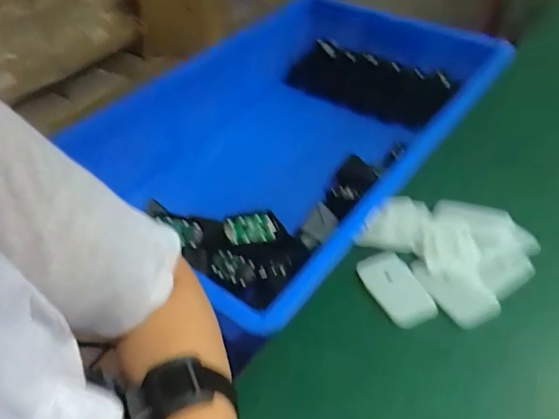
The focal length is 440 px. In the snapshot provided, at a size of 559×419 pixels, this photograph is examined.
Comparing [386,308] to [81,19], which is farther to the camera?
[81,19]

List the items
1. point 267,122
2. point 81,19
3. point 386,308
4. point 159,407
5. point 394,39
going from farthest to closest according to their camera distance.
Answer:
1. point 81,19
2. point 267,122
3. point 394,39
4. point 386,308
5. point 159,407

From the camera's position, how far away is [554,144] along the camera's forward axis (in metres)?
0.962

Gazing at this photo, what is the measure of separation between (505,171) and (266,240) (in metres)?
0.738

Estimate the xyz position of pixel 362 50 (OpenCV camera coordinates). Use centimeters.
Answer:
(14.3, -27.5, 78.9)

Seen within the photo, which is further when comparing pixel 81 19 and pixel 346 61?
pixel 81 19

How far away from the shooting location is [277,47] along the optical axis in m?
0.868

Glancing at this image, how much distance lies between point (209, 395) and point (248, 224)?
0.321 metres

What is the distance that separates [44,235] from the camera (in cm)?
20.7

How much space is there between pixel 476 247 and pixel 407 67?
0.439 meters

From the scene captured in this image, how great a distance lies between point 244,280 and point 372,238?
0.164 meters

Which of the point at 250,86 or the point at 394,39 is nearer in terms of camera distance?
the point at 394,39

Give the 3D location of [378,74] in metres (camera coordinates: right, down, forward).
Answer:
(0.167, -0.229, 0.774)

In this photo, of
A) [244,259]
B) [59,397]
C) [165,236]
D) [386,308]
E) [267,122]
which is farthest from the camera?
[267,122]

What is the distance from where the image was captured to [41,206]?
0.209m

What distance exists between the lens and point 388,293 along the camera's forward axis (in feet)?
1.320

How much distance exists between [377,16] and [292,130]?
0.375 metres

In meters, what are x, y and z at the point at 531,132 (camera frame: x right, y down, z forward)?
(0.516, -0.156, 0.950)

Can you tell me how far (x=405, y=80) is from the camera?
754mm

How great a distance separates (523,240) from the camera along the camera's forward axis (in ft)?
1.388

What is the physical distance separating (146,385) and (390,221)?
28.6 centimetres

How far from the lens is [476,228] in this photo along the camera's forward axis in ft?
1.402

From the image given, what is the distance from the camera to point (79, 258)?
0.227m
